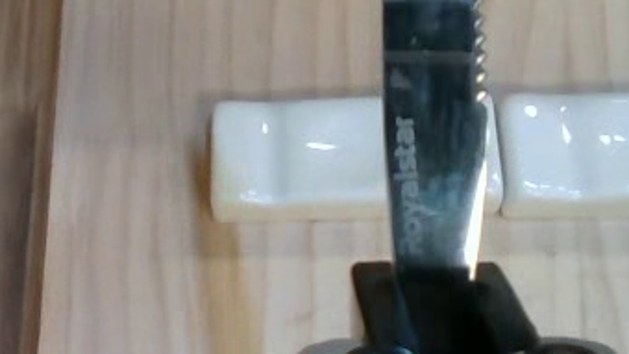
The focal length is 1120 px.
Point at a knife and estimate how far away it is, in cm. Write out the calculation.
Location: (435, 82)
Opposite edges: (383, 52), (481, 48)
Apparent size = sqrt((481 - 383)^2 + (52 - 48)^2) = 98 px
Real size ≈ 1.5 cm
Distance from the camera = focal length * real size / apparent size = 1120 * 1.5 / 98 = 17.1 cm
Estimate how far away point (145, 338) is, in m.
0.414
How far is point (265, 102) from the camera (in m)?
0.439
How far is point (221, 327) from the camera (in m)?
0.413
